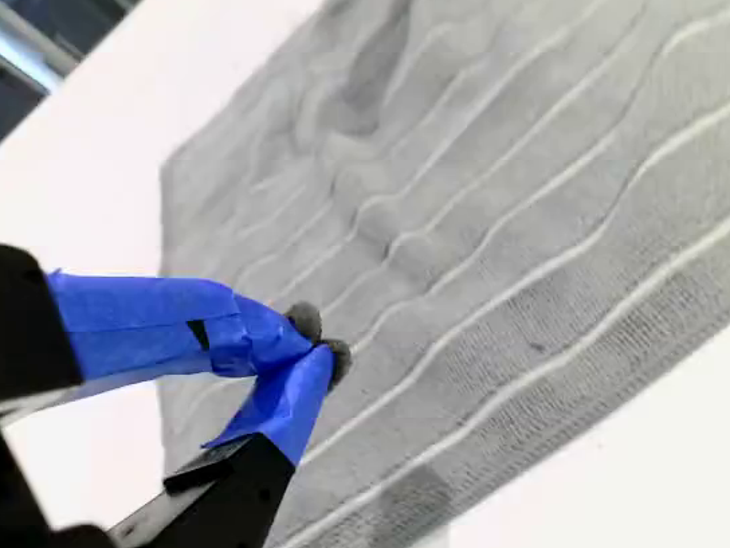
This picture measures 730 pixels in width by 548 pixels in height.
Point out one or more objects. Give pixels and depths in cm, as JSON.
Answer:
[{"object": "towel", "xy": [545, 208], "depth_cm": 17.6}]

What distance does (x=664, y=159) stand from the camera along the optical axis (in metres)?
0.162

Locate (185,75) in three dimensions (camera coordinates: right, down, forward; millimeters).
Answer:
(-107, -118, 368)

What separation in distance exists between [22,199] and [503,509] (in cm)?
41.4

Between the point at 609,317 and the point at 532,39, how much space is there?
0.106 m

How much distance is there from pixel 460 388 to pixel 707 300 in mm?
64

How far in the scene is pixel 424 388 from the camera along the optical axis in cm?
17.1

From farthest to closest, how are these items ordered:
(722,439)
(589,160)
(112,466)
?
1. (112,466)
2. (589,160)
3. (722,439)

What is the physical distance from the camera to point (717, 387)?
130mm

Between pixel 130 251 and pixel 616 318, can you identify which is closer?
pixel 616 318

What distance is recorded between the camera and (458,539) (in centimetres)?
15.2

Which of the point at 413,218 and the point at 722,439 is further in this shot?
the point at 413,218

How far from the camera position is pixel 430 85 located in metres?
0.229

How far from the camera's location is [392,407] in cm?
17.5

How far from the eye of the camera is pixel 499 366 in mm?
161

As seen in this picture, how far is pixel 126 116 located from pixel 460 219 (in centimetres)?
28.3

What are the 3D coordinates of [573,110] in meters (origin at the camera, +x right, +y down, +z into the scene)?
(0.064, -0.050, 0.187)

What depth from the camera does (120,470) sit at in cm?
24.6
